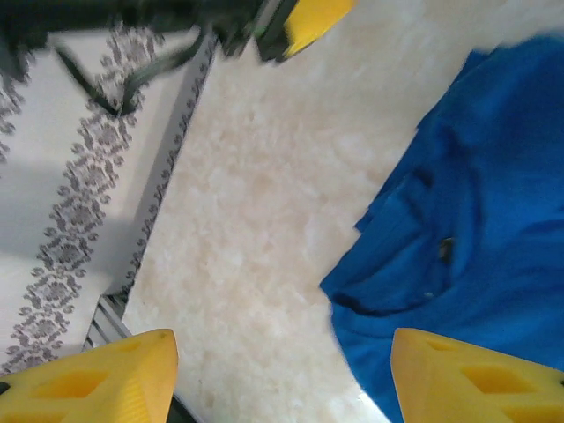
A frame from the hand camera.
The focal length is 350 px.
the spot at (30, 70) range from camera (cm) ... 39.0
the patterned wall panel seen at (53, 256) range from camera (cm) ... 47.5
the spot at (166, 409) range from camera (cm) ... 8.6
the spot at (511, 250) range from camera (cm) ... 22.1
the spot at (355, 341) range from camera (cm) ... 27.5
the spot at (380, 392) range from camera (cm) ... 25.8
